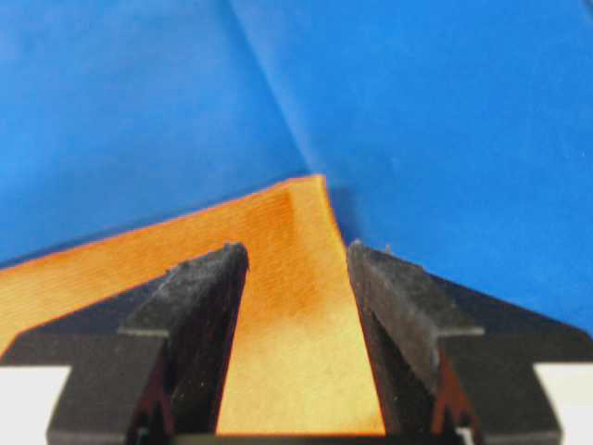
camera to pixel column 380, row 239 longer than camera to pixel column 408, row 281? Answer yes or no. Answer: yes
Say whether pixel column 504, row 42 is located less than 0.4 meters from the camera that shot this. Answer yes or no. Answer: yes
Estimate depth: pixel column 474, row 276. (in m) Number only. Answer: 0.266
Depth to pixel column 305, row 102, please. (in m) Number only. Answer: 0.288
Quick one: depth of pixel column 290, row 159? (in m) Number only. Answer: 0.280
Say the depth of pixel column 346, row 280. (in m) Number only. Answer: 0.263
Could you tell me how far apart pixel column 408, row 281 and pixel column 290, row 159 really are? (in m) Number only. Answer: 0.164
